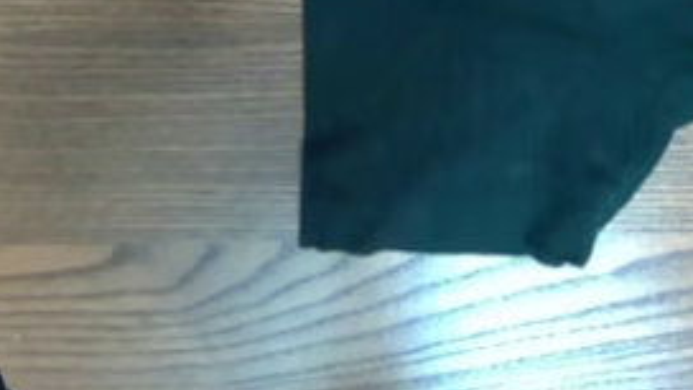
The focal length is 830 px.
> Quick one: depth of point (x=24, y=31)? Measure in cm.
31.1cm
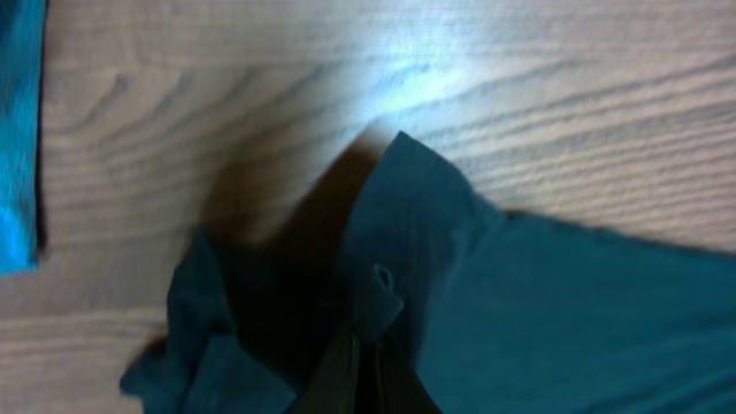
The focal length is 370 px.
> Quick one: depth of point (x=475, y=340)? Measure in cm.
23.1cm
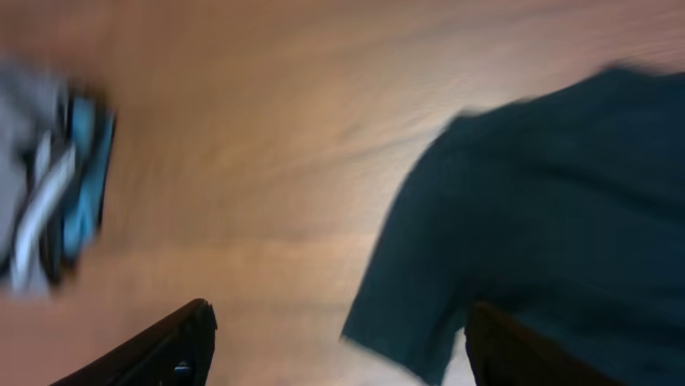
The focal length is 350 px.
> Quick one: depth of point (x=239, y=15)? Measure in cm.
43.3cm
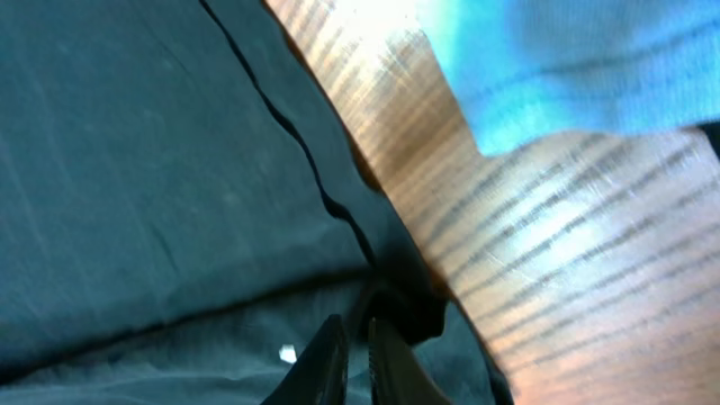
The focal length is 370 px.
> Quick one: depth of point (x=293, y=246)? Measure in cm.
14.3cm
